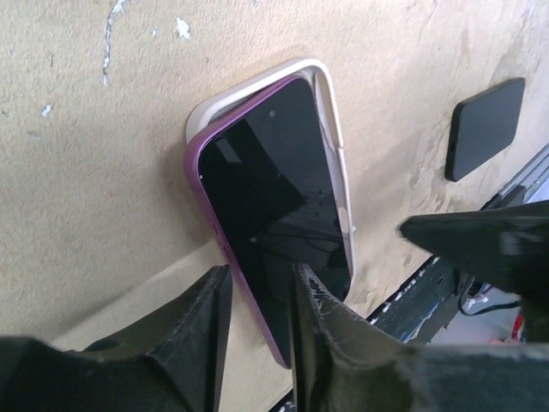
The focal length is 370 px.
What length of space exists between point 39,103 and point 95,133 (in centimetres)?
1.7

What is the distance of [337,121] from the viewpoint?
20.1cm

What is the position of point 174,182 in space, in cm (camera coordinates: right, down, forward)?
(-3.9, -0.9, 14.5)

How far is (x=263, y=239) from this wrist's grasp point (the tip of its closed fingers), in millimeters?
25

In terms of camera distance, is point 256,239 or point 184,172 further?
point 256,239

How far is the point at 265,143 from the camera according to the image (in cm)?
15.5

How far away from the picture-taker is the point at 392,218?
0.924 ft

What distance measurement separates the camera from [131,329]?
0.272 feet

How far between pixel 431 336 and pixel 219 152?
37.5 cm

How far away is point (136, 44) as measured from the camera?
12.1 cm

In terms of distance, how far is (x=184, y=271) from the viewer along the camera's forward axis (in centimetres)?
16.1

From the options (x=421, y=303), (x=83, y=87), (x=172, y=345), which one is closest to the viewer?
(x=172, y=345)

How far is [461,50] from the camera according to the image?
28.0cm

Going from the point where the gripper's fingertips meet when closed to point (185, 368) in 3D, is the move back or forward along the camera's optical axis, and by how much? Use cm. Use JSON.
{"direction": "back", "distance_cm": 6.7}

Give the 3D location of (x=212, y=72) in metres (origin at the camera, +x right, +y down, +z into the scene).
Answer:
(-0.024, -0.051, 0.142)

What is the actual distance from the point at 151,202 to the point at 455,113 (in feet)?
0.87

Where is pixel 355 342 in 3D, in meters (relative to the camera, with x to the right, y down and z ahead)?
(0.016, 0.027, 0.072)

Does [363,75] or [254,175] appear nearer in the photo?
[254,175]

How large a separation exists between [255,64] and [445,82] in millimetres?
188

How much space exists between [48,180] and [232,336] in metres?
0.12

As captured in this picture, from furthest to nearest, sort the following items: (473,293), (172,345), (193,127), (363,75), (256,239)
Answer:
(473,293) > (363,75) > (256,239) > (193,127) > (172,345)

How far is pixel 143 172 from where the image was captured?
0.14m

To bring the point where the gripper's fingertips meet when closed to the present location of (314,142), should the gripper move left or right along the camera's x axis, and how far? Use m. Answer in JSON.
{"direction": "right", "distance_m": 0.024}

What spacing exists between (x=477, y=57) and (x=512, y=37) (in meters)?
0.08

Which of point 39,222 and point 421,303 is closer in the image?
point 39,222

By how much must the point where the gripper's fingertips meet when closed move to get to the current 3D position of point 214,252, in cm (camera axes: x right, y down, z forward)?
(-2.2, -0.5, 2.1)

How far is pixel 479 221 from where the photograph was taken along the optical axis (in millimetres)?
168
